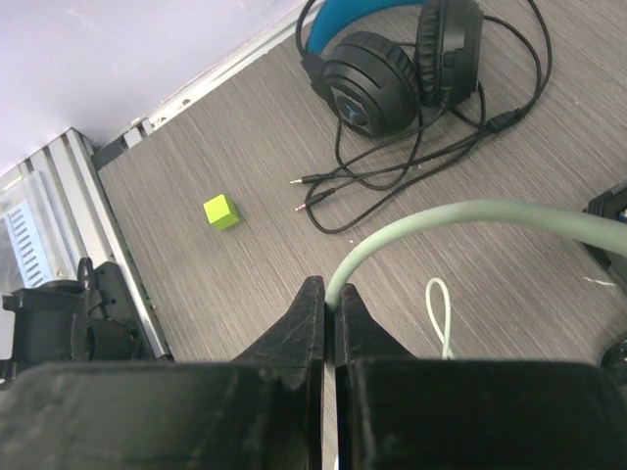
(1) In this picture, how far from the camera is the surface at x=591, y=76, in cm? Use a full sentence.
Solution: Measured from the camera, the surface at x=591, y=76 is 39.8 cm away.
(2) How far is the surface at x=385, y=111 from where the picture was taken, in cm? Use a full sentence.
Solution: Measured from the camera, the surface at x=385, y=111 is 37.5 cm away.
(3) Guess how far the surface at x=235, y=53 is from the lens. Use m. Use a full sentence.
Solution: From the lens, the surface at x=235, y=53 is about 0.592 m away.
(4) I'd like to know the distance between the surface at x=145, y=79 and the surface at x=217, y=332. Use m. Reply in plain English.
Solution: Straight-line distance, the surface at x=145, y=79 to the surface at x=217, y=332: 0.362 m.
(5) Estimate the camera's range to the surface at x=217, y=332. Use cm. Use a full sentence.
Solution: Looking through the camera, the surface at x=217, y=332 is about 43.5 cm away.
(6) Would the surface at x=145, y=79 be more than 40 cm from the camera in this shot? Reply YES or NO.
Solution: YES
